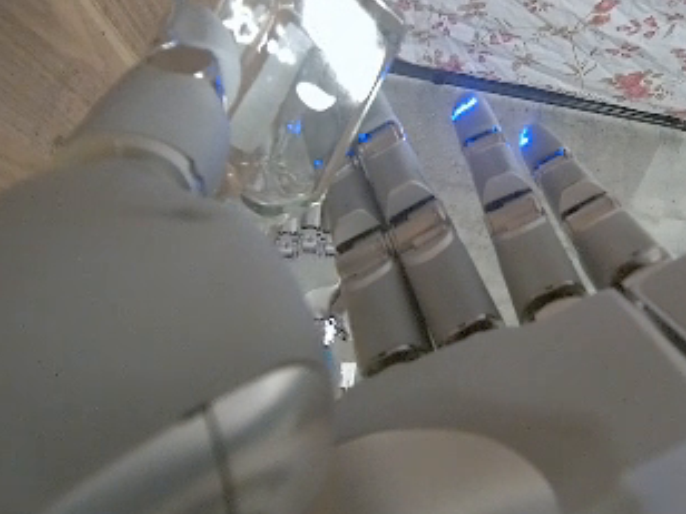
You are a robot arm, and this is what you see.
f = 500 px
The distance from the camera to the surface at (511, 65) is 86.9 centimetres.
The distance from the camera to the surface at (555, 72) is 86.1 centimetres.
The extra depth of the surface at (633, 172) over the surface at (584, 45) is 22.3 centimetres.
The distance between the lens and the surface at (25, 32) is 26.4 centimetres.
A string stretched from the surface at (511, 65) to the surface at (566, 81) would measure 12.4 centimetres.
As far as I can tell, the surface at (647, 123) is 99.8 centimetres from the camera.
The camera's distance to the surface at (566, 81) comes out to 88.5 centimetres.
